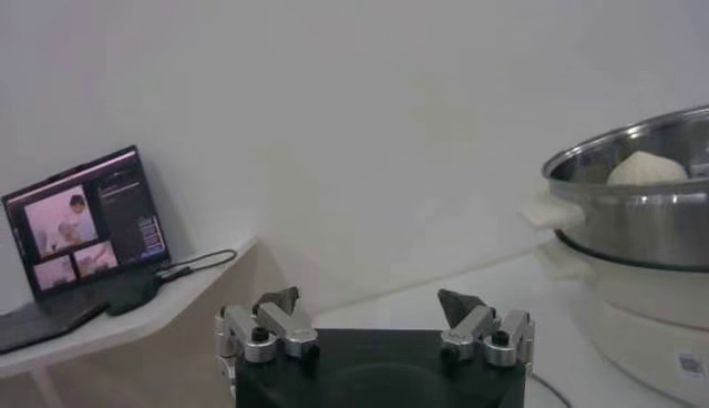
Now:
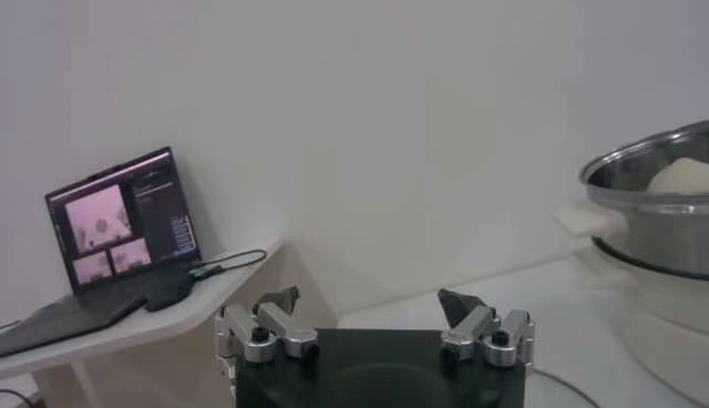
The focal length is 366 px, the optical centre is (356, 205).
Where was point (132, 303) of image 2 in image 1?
[94, 308]
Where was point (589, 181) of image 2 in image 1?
[552, 175]
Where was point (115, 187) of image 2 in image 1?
[78, 188]
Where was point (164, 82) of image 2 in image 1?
[129, 79]
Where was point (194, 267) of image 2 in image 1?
[162, 269]
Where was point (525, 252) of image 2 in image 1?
[496, 247]
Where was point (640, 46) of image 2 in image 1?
[601, 44]
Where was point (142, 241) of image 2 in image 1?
[107, 243]
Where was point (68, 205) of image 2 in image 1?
[27, 208]
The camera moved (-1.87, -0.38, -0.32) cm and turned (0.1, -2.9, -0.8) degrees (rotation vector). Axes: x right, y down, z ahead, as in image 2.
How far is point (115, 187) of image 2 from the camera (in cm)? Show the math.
Same point in image 1: (78, 188)
Lens distortion: small
With the camera's turn undone = (78, 188) rotated by (-0.1, 2.9, 0.8) degrees = (106, 186)
Shift in x = 106 - 115 = -9 px, too small to triangulate
Estimated depth: about 80.0 cm
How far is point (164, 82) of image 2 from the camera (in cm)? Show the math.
Same point in image 1: (129, 79)
Lens distortion: small
With the camera's turn undone = (129, 79) rotated by (-0.1, 2.9, 0.8) degrees = (156, 80)
Shift in x = 156 - 164 = -8 px, too small to triangulate
Estimated depth: about 75.9 cm
